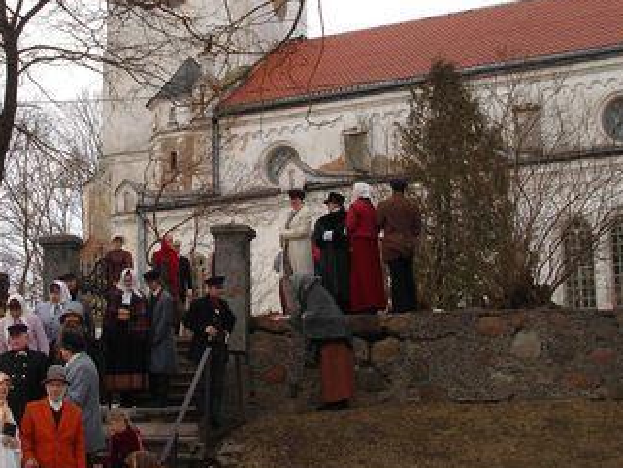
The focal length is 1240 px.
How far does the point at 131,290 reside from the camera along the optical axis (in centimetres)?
1268

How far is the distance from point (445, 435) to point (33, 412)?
397cm

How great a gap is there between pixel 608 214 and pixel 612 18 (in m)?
17.0

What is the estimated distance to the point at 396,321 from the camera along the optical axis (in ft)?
42.8

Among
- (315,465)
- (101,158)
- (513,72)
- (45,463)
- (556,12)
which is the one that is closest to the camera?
(45,463)

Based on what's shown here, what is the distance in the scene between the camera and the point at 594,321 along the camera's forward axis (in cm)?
1264

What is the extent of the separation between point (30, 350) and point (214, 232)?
3320 mm

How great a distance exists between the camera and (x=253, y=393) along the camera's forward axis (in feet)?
43.5

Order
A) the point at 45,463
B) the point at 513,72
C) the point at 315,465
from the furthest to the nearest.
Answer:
1. the point at 513,72
2. the point at 315,465
3. the point at 45,463

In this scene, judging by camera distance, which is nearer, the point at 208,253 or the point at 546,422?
the point at 546,422

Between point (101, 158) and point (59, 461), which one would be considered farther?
point (101, 158)

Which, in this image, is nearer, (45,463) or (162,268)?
(45,463)

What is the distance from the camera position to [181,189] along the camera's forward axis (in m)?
49.5

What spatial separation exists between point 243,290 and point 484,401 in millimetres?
2837

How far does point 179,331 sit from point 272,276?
87.1 feet

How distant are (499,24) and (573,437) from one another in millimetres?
37152

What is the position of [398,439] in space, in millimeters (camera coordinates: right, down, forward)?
(792, 1882, 11530)

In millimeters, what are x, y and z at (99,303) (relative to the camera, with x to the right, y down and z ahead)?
(-3010, 999, 17475)

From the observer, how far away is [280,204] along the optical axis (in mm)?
46066

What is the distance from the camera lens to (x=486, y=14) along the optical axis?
4815cm

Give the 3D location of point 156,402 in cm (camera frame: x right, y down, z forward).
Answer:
(-162, 177, 1291)

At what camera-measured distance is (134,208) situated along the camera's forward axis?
48893 mm

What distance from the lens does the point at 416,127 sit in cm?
2857
